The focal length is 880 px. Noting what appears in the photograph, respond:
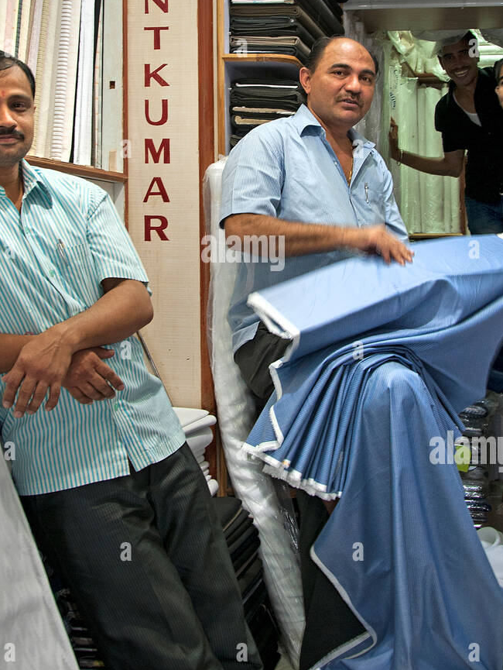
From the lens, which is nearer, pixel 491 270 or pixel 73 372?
pixel 73 372

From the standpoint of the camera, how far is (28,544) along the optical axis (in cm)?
155

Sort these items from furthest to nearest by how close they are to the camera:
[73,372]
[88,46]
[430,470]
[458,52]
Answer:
[458,52]
[88,46]
[430,470]
[73,372]

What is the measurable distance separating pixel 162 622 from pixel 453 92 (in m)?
2.81

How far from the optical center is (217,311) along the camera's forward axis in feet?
8.71

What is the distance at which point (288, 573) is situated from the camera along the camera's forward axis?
235cm

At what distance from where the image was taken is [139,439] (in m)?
1.74

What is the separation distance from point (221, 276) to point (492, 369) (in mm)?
1217

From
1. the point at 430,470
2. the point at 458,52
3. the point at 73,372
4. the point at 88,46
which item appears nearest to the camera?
the point at 73,372

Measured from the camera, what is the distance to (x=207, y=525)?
182 centimetres

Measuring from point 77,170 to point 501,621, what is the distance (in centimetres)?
159

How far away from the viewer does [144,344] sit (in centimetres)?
281

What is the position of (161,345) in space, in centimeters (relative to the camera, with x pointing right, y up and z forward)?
(-29, -3, 282)

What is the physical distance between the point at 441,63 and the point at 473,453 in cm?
165

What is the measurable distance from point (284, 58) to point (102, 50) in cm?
60

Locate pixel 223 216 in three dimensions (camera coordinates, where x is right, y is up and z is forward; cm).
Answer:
(-8, 33, 243)

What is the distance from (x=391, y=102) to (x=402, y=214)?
0.50 meters

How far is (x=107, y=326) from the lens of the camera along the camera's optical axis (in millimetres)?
1702

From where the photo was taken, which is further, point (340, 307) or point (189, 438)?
point (189, 438)

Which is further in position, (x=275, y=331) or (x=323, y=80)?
(x=323, y=80)

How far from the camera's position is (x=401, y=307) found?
7.15ft

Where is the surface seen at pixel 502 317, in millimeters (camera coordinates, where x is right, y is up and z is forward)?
(634, 44, 2224)

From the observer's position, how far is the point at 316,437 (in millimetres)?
2118
